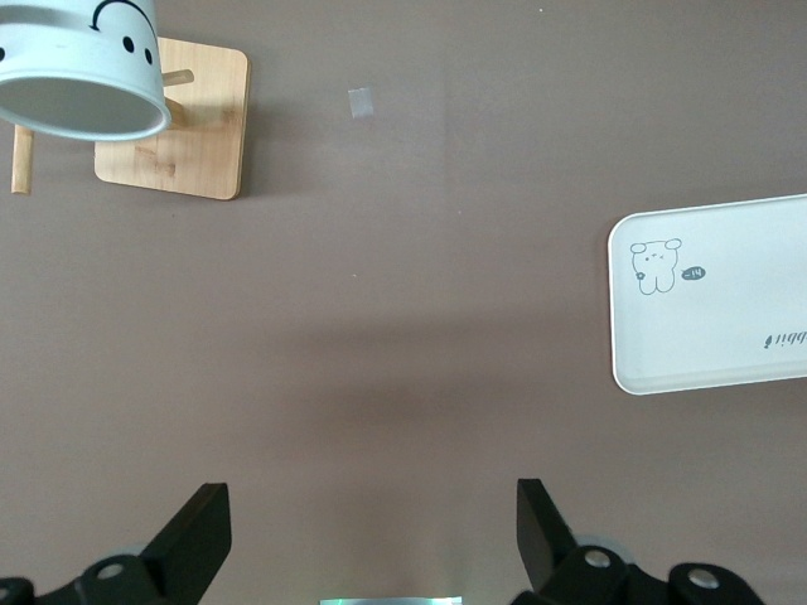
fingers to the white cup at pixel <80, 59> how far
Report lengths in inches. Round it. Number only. 11
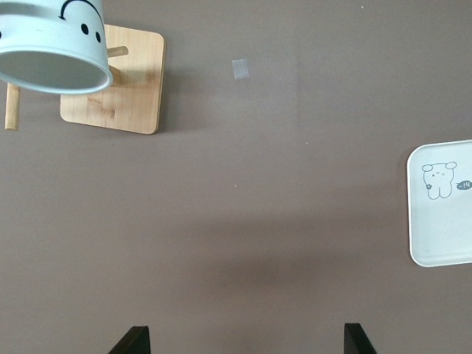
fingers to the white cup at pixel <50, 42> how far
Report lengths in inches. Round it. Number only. 11
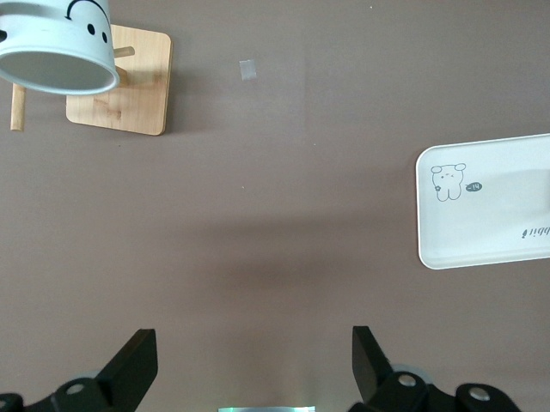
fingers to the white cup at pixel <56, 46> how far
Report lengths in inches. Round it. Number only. 11
